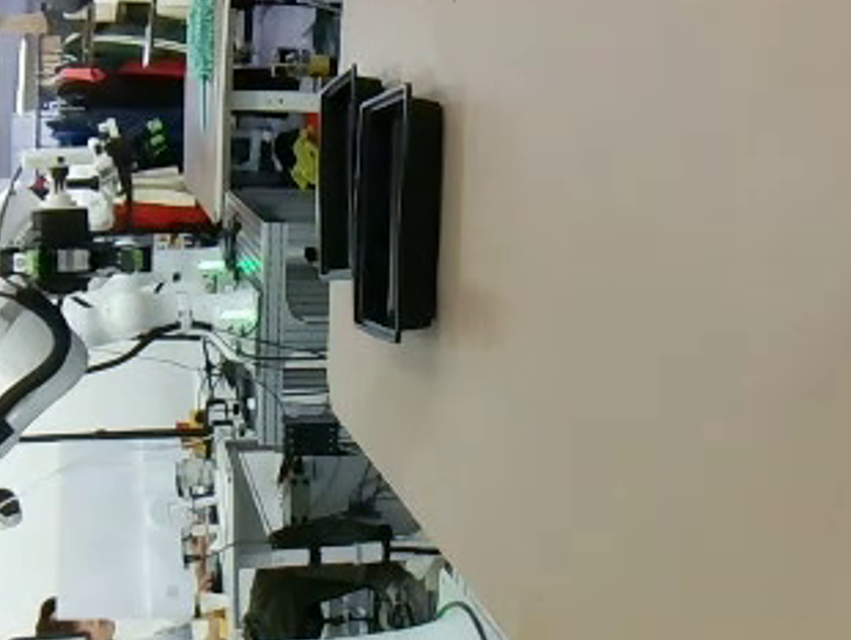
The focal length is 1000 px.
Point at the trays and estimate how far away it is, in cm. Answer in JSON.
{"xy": [399, 212], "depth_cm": 71.3}
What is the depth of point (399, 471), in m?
0.835
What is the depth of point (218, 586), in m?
2.740
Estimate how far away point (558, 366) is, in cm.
53.6
